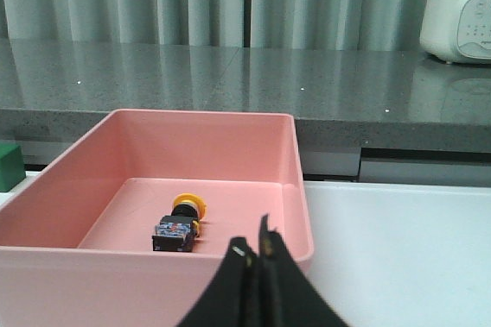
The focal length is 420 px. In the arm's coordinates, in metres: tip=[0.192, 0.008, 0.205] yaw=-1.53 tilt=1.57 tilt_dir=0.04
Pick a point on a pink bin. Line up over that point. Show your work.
Pink bin: pixel (27, 292)
Spot straight below the gripper: below the picture
Offset right in the picture: about -0.158 m
Offset up in the picture: about 0.145 m
Picture right, in the arm's axes = (cos(yaw), sin(yaw)) = (cos(-1.53), sin(-1.53)) = (0.041, -0.999)
Picture up, in the arm's axes = (-sin(yaw), cos(yaw)) = (0.999, 0.041)
Move = offset right * picture right + offset up * picture up = -0.158 * (0.041, -0.999) + 0.145 * (0.999, 0.041) = (0.138, 0.164) m
Goal = tip + move = (0.192, 0.008) + (0.138, 0.164) = (0.330, 0.172) m
Distance to move = sqrt(0.138^2 + 0.164^2) = 0.214 m
Already lined up (within 0.02 m)? 0.214 >= 0.02, so no
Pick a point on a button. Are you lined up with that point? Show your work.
Button: pixel (180, 224)
Spot straight below the gripper: below the picture
Offset right in the picture: about -0.077 m
Offset up in the picture: about 0.281 m
Picture right, in the arm's axes = (cos(yaw), sin(yaw)) = (cos(-1.53), sin(-1.53)) = (0.041, -0.999)
Picture up, in the arm's axes = (-sin(yaw), cos(yaw)) = (0.999, 0.041)
Move = offset right * picture right + offset up * picture up = -0.077 * (0.041, -0.999) + 0.281 * (0.999, 0.041) = (0.278, 0.088) m
Goal = tip + move = (0.192, 0.008) + (0.278, 0.088) = (0.470, 0.096) m
Distance to move = sqrt(0.278^2 + 0.088^2) = 0.292 m
Lined up (within 0.02 m)? 0.292 >= 0.02, so no
